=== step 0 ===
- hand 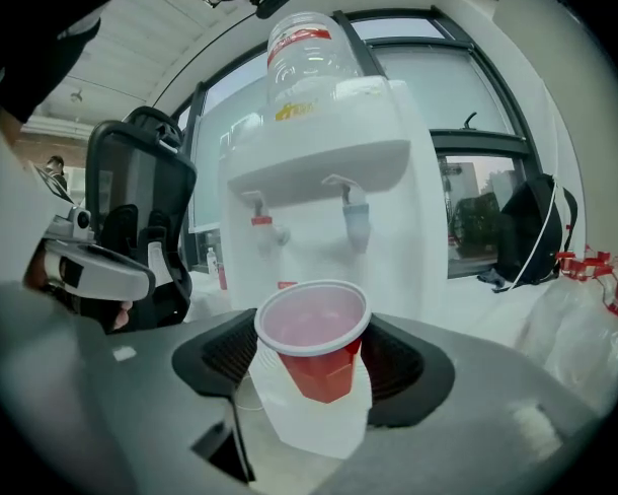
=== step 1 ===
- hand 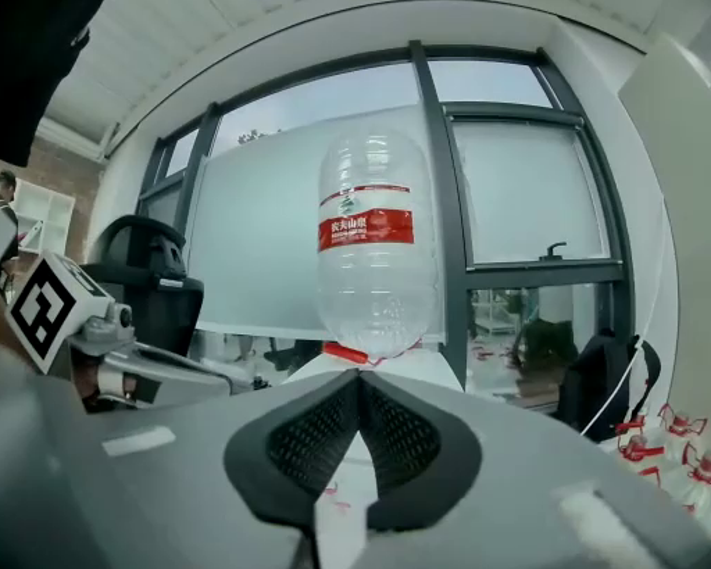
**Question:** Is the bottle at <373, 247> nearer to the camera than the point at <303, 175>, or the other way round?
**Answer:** the bottle at <373, 247>

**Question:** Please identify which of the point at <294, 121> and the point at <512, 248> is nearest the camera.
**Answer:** the point at <512, 248>

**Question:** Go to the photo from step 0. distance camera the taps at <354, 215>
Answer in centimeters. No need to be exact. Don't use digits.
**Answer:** fourteen centimetres

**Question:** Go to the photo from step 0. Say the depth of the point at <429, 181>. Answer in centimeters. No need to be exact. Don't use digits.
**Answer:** twelve centimetres

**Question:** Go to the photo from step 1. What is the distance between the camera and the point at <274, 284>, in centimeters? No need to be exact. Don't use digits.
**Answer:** one hundred seven centimetres

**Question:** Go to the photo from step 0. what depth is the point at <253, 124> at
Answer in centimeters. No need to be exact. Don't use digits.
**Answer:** seventeen centimetres

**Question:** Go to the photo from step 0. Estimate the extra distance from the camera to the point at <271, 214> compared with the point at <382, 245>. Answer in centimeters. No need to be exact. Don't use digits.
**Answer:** five centimetres

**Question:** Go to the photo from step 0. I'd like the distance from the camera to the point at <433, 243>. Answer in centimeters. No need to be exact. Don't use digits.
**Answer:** thirteen centimetres

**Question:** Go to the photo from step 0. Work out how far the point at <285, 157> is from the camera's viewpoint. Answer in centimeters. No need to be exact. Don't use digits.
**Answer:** sixteen centimetres

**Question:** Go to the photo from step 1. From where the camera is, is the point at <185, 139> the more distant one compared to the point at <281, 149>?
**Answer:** yes

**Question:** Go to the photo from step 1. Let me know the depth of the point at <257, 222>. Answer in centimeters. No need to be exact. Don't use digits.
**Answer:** one hundred twelve centimetres

